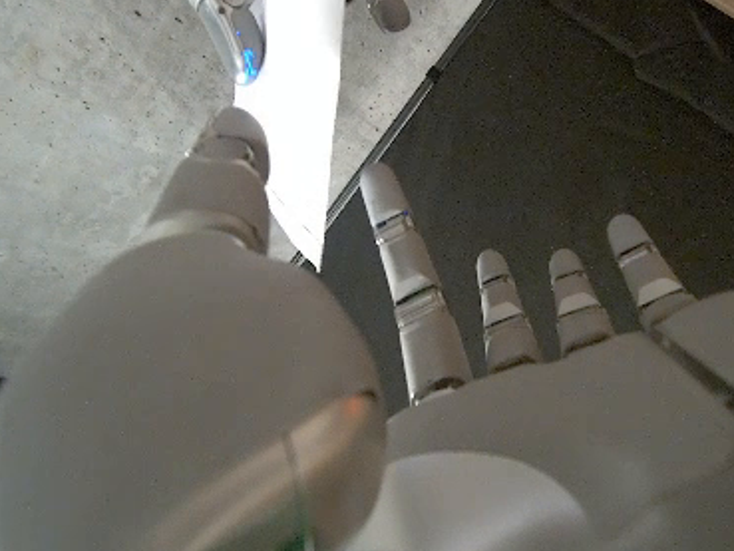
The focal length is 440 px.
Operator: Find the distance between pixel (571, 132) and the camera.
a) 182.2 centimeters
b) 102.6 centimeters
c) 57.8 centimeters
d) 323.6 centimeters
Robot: c) 57.8 centimeters
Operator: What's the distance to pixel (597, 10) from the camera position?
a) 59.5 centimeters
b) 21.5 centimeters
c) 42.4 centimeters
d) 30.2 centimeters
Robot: a) 59.5 centimeters
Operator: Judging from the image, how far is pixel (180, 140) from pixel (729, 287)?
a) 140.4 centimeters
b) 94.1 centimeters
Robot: b) 94.1 centimeters
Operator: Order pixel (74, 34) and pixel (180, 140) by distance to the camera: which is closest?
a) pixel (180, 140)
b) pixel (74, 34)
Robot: b) pixel (74, 34)
